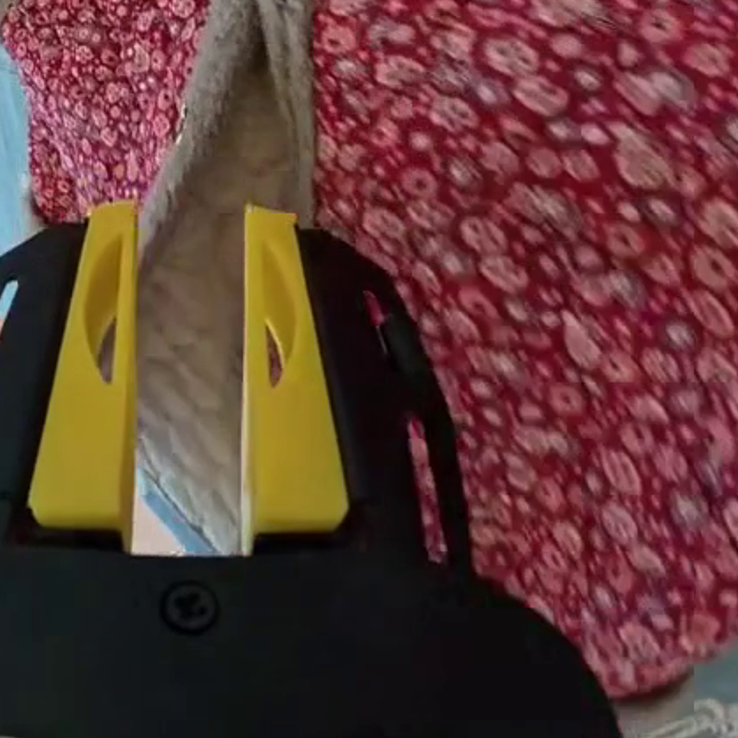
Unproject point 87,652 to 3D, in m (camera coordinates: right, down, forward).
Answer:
(-0.026, 0.032, 0.044)

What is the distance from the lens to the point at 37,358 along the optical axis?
67 mm

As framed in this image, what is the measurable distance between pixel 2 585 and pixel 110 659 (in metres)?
0.01

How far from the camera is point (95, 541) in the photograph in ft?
0.20

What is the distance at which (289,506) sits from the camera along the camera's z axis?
7.1 cm

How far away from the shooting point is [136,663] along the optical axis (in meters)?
0.05

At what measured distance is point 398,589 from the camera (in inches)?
2.36

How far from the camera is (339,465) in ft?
0.25

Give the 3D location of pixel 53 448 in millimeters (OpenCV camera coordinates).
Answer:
(-44, 14, 62)

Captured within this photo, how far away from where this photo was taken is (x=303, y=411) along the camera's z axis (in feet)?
0.26

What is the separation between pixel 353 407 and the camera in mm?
82

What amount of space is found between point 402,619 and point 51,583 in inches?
1.56

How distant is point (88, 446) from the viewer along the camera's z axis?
0.212 ft

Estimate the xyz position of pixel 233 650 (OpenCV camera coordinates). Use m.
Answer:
(-0.012, 0.031, 0.050)

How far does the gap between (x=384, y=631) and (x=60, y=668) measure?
0.114 ft
